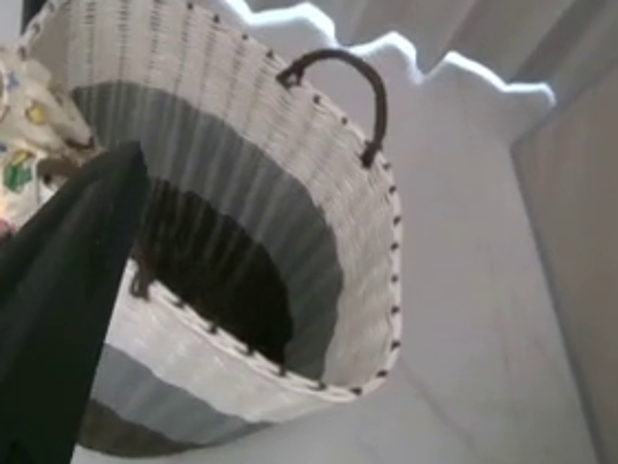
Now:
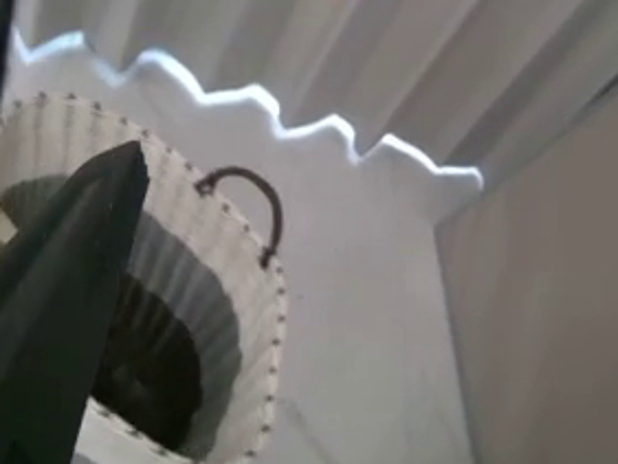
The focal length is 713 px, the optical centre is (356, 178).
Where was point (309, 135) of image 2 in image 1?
[368, 53]
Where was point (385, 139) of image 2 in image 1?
[449, 57]
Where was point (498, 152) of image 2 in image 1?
[567, 68]
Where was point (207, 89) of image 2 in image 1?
[255, 8]
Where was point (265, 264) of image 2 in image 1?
[367, 163]
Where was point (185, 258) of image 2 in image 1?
[266, 167]
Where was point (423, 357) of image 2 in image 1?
[512, 284]
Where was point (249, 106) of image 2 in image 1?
[301, 26]
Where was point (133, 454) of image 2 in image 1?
[243, 379]
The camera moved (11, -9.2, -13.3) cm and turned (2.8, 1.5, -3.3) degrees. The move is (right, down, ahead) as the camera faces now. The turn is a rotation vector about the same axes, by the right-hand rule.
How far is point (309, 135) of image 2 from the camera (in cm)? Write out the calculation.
Match in image 1: (368, 53)
Lens distortion: small
Without the rotation = (368, 53) rotated by (-2.8, -1.5, 3.3) degrees = (355, 89)
Parallax in x = 355 - 309 = 46 px
Pixels from centre = 355 - 356 = -1 px
Depth = (focal length * move right - pixels from centre * move ahead) / parallax = (713 * 11 - (-1) * (-13.3)) / 46 = (7843 - 13.3) / 46 = 7829.7 / 46 = 170.2 cm
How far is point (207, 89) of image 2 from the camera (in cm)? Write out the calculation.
Match in image 1: (255, 8)
Lens distortion: small
Without the rotation = (255, 8) rotated by (-2.8, -1.5, 3.3) degrees = (246, 38)
Parallax in y = 38 - 89 = -51 px
Pixels from centre = 38 - 178 = -140 px
Depth = (focal length * move down - pixels from centre * move ahead) / parallax = (713 * (-9.2) - (-140) * (-13.3)) / (-51) = (-6559.6 - 1862) / (-51) = -8421.6 / (-51) = 165.1 cm
